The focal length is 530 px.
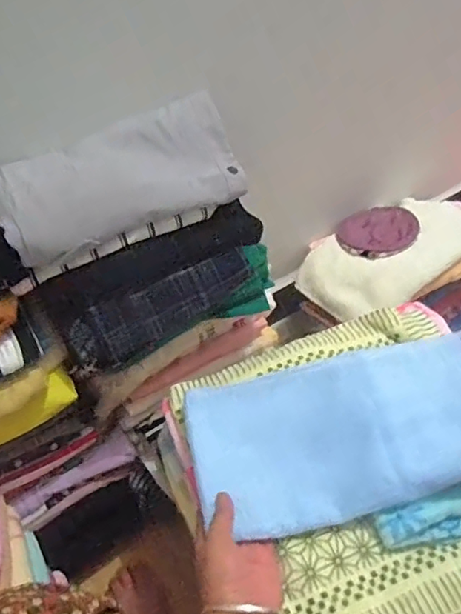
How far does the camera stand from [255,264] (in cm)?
65.5

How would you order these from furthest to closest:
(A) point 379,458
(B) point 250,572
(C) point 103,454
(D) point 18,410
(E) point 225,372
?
1. (C) point 103,454
2. (E) point 225,372
3. (D) point 18,410
4. (A) point 379,458
5. (B) point 250,572

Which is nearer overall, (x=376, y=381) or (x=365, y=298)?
(x=376, y=381)

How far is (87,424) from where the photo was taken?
68.0cm

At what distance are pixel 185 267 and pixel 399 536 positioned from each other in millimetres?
346

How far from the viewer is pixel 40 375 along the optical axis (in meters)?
0.56

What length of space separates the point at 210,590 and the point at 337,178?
62.1 cm

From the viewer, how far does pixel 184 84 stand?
0.69 meters

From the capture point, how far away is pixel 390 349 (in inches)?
23.01

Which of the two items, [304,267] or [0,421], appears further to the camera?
[304,267]

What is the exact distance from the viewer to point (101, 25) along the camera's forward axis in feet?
2.06

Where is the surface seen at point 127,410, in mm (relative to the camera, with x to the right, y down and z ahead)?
(-139, 139, 700)

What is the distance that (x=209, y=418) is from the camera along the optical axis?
1.810ft

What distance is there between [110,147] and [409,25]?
0.39 m

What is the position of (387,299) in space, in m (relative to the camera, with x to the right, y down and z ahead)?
(0.260, -0.012, 0.879)

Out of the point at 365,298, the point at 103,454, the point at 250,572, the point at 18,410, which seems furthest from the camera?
the point at 365,298

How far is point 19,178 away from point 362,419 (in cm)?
41.0

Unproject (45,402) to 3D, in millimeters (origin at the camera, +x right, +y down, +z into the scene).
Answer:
(-205, 106, 577)

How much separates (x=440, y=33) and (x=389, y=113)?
116 millimetres

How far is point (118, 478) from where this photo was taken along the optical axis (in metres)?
0.73

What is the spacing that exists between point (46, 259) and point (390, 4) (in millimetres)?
491

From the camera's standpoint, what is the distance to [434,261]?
0.90 m

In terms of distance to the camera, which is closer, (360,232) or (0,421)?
(0,421)
